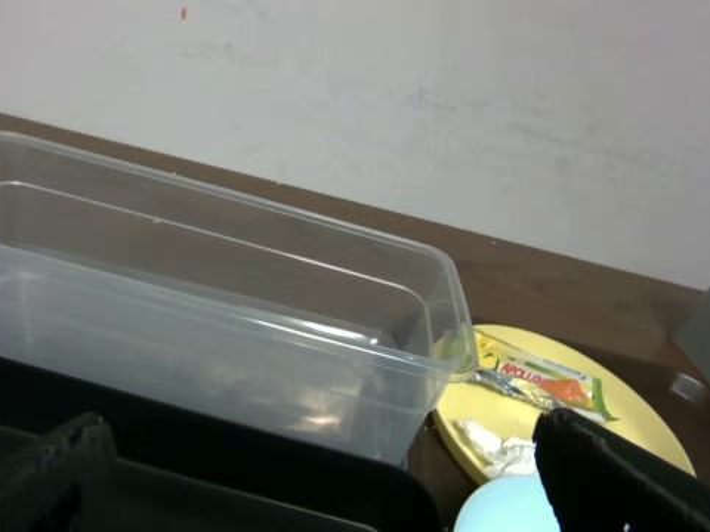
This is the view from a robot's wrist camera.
1. Could you check which is nearer to the camera, the tub seen at column 141, row 296 or the plate seen at column 638, row 418?
tub
2. Is the point at column 207, row 507 further back in the scene than the point at column 590, row 235? Reply YES or NO.
NO
3. depth from camera for the point at column 315, row 73
(in centimetres) Digits only.
54.1
